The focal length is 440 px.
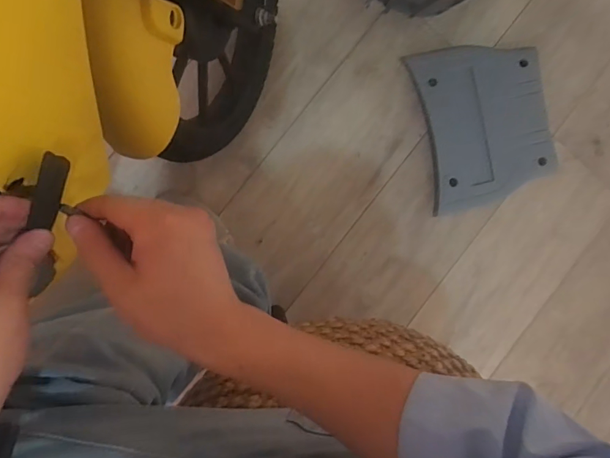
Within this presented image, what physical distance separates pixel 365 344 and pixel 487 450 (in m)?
0.240

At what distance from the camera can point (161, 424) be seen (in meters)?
0.332

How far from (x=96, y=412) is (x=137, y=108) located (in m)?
0.293

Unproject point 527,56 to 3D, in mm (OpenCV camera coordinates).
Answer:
(404, -314, 796)

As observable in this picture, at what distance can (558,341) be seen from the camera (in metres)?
0.883

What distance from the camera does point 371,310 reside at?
816mm

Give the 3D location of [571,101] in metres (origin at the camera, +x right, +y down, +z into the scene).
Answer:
(0.517, -0.247, 0.850)

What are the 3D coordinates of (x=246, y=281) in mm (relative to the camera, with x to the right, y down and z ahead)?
(-85, 78, 644)

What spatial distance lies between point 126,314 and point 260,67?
0.525 metres

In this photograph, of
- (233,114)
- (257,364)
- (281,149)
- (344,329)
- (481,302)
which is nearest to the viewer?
(257,364)

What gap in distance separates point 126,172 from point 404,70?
52.2 centimetres

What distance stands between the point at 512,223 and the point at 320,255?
1.234 feet

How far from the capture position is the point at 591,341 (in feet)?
2.890

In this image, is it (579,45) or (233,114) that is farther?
(579,45)

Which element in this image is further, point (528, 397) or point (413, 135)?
point (413, 135)

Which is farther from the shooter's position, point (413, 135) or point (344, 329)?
point (413, 135)

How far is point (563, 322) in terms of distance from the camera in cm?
88.4

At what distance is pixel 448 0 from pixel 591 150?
0.418 meters

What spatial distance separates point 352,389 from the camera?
28.7 cm

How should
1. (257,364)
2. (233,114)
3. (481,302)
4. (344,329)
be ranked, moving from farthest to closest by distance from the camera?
1. (481,302)
2. (233,114)
3. (344,329)
4. (257,364)

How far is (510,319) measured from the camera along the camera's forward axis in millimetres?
868

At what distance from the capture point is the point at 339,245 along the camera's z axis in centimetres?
80.5

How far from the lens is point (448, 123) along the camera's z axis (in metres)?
0.794
